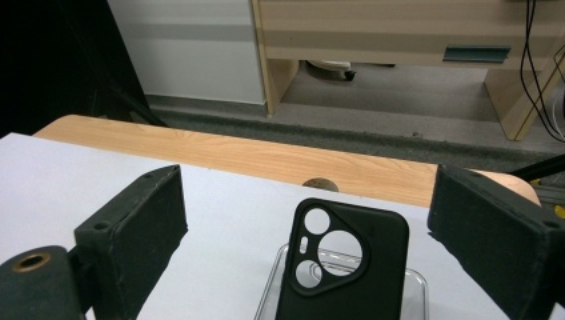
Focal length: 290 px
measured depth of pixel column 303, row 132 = 1.50 m
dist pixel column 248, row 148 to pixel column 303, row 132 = 1.07 m
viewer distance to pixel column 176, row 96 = 1.73 m
